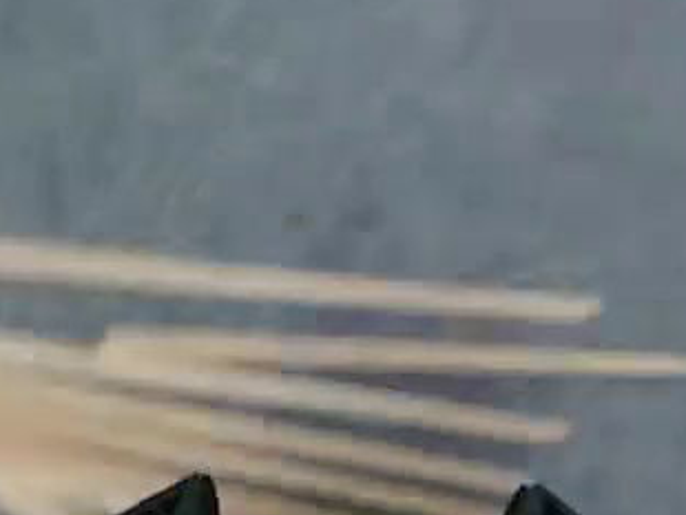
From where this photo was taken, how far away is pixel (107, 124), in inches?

9.8 in

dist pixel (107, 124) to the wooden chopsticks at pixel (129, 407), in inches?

2.8 in

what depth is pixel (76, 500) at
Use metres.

0.222 m

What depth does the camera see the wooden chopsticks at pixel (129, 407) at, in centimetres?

23.3 cm

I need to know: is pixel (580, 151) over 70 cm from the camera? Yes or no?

no

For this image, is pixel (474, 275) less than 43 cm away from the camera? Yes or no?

yes

